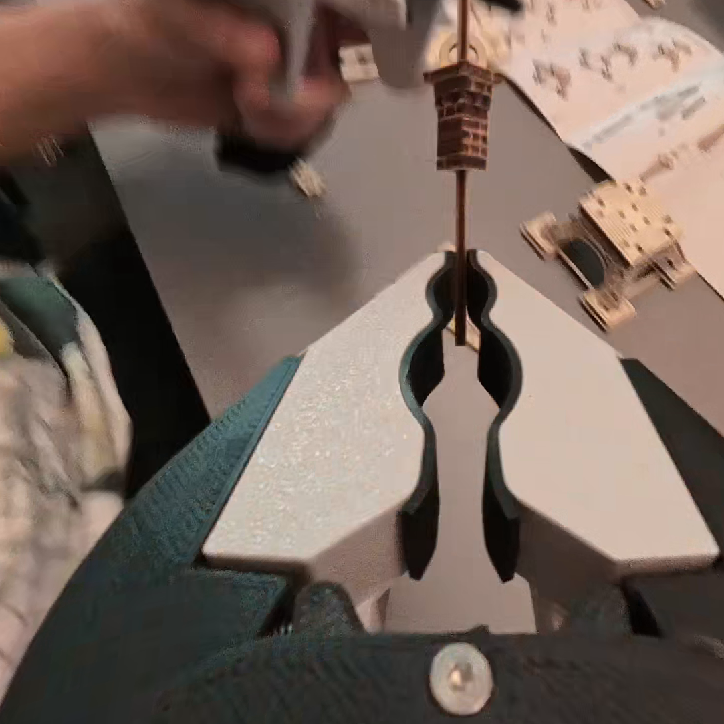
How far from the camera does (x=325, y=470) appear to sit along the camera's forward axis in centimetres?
7.8

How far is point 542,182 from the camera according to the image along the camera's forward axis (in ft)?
1.109

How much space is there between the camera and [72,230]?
3.733 feet

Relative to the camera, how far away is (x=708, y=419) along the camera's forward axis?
0.278m

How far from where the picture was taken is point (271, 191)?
1.089 feet

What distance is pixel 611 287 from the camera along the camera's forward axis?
0.289 metres

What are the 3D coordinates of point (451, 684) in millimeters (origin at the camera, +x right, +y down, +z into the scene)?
(9, 31, 55)

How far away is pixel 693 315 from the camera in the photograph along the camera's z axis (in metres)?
0.301

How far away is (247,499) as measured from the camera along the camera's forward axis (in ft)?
0.251

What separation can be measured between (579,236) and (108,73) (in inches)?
9.72

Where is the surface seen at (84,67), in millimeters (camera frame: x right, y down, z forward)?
(-116, -127, 242)

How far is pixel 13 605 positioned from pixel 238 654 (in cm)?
23.2

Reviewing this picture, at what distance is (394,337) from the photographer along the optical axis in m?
0.100

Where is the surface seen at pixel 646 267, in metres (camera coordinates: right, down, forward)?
(0.181, -0.060, 0.312)
